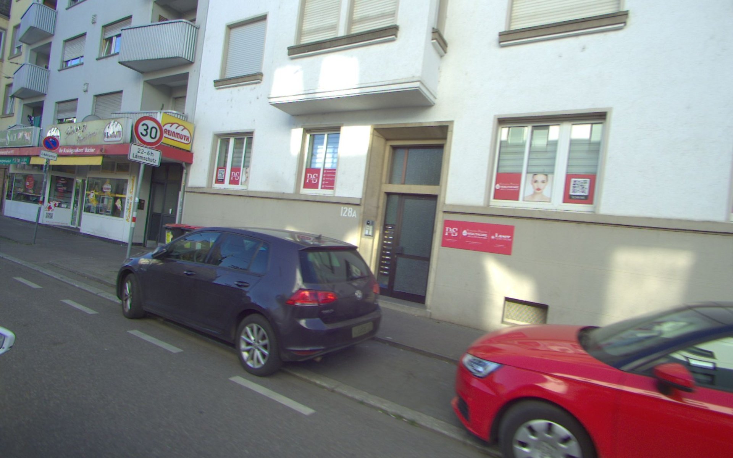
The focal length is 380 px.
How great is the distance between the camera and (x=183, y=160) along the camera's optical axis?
37.3 feet

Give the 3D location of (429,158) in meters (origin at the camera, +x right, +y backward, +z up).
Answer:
(1.33, -8.18, 1.69)

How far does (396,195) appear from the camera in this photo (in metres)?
8.51

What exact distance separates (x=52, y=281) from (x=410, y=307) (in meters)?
6.98

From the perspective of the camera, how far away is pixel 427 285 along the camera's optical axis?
7765 mm

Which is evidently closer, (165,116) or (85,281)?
(85,281)

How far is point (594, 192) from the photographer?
625 centimetres

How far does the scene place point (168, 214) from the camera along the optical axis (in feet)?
42.3

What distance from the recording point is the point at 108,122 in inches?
481

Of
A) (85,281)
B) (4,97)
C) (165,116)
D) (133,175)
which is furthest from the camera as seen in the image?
(4,97)

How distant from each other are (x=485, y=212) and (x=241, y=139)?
7344mm

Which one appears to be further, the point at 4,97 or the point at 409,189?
the point at 4,97

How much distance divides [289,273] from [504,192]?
4.71 meters

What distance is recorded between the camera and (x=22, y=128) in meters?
17.2

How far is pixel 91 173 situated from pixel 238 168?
780 centimetres

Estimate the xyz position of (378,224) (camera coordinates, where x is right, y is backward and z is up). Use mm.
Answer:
(242, -8491, 308)

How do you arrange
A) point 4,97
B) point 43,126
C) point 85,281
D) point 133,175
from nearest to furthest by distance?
point 85,281
point 133,175
point 43,126
point 4,97

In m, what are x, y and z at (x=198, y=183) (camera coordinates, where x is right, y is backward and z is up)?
(-5.14, -11.40, 1.63)

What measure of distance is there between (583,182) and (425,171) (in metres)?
3.05

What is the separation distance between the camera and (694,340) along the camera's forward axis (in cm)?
233

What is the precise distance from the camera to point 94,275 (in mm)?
7795

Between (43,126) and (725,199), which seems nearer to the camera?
(725,199)

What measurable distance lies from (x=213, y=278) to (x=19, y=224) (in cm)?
2035
